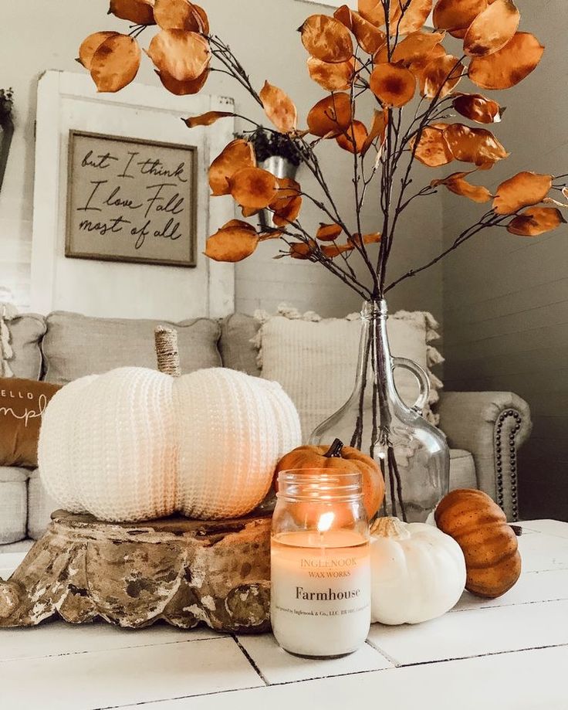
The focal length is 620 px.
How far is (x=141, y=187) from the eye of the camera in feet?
8.47

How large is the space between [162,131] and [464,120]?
137cm

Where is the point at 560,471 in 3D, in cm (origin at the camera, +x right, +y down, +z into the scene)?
(101, 42, 224)

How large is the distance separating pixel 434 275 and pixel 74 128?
5.80ft

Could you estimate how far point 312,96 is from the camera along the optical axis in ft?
9.59

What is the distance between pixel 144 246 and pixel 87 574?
2154 millimetres

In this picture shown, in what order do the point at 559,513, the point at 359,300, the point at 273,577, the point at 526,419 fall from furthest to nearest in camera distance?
the point at 359,300 > the point at 559,513 > the point at 526,419 > the point at 273,577

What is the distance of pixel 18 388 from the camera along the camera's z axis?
1676 mm

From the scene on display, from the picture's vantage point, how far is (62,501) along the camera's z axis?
602mm

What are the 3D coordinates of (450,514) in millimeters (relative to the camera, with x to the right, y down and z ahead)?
(173, 165, 640)

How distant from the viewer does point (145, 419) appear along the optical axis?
557 mm

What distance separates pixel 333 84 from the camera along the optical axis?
632 mm

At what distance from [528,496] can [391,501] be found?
76.2 inches

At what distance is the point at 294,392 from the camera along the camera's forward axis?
6.59ft

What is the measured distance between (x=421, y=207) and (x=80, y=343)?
1862 mm

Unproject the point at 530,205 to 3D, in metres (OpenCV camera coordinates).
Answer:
(0.25, -0.15, 0.63)

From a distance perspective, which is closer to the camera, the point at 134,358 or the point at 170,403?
the point at 170,403

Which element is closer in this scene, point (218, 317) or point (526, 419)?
point (526, 419)

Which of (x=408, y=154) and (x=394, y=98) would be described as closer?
(x=394, y=98)

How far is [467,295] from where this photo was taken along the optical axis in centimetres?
286

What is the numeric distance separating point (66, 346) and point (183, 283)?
2.32 ft

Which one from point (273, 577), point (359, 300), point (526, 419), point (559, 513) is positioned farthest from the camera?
point (359, 300)

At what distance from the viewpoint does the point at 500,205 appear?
0.63 metres
